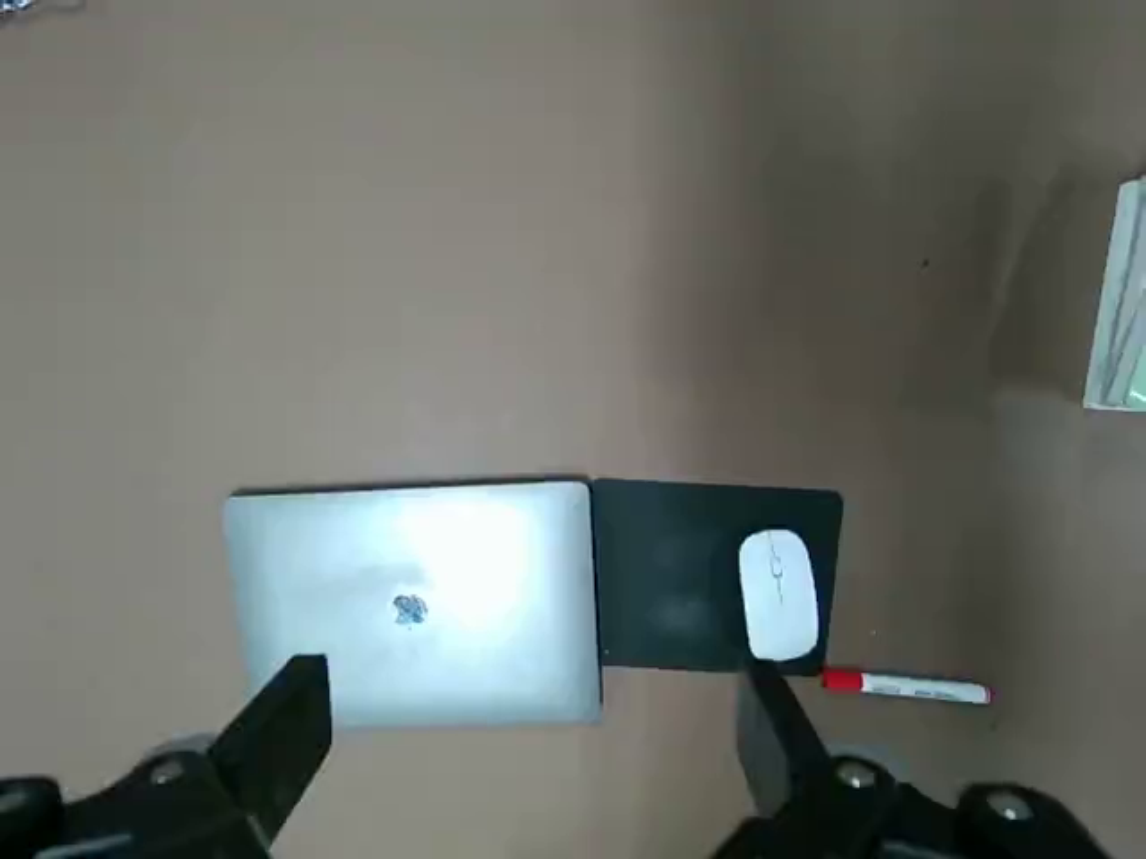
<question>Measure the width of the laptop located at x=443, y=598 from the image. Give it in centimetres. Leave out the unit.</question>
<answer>20.8</answer>
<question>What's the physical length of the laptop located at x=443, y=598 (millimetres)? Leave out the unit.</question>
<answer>304</answer>
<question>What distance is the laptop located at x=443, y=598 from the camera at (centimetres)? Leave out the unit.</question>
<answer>57.8</answer>
